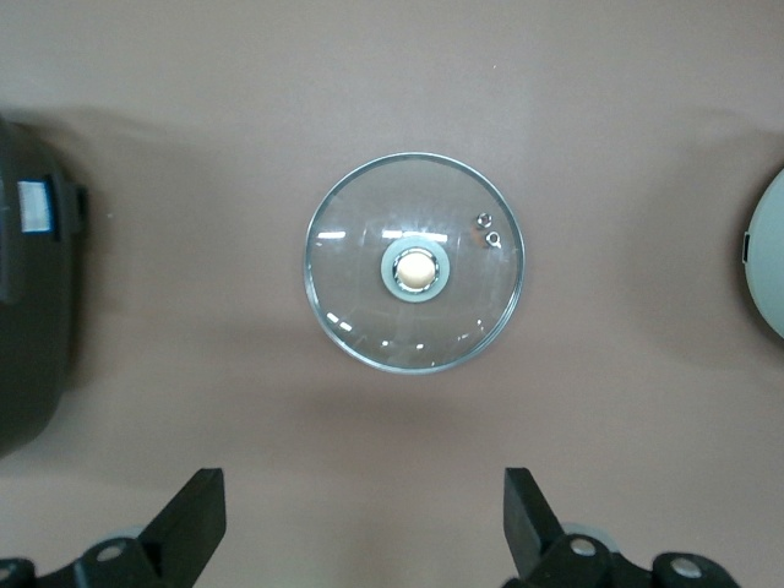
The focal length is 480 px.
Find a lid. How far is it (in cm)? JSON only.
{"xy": [414, 256], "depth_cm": 51.1}
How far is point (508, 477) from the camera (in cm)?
14.5
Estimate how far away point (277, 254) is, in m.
0.52
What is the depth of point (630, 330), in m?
0.53
